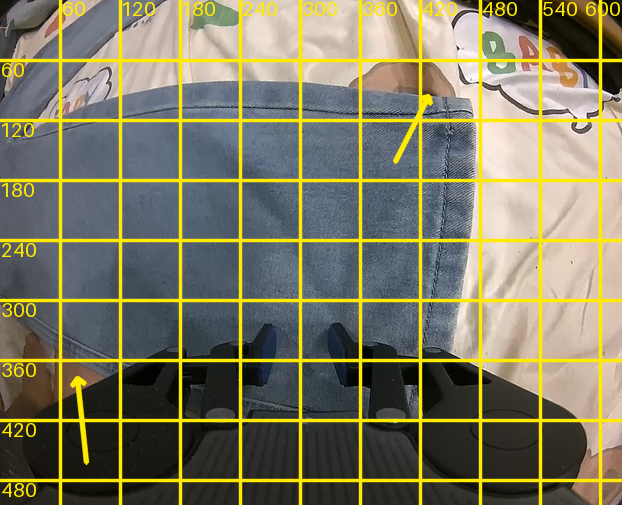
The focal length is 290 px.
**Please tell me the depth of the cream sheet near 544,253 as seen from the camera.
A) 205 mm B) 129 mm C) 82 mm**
B

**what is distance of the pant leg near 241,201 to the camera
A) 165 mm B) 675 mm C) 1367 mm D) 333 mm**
A

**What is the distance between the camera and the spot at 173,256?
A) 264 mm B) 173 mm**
B

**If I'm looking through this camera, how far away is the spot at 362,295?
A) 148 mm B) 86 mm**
A

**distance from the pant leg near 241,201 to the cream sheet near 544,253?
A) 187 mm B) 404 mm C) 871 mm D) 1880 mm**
A

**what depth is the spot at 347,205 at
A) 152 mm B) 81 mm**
A

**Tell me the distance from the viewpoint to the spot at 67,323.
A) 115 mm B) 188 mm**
B

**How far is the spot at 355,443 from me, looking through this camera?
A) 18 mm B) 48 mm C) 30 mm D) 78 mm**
B

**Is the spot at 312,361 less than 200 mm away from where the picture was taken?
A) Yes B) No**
A

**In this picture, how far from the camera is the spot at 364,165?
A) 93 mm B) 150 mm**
B

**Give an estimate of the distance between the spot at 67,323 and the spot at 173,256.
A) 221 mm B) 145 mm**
B

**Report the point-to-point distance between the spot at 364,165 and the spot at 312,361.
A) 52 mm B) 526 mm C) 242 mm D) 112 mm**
D

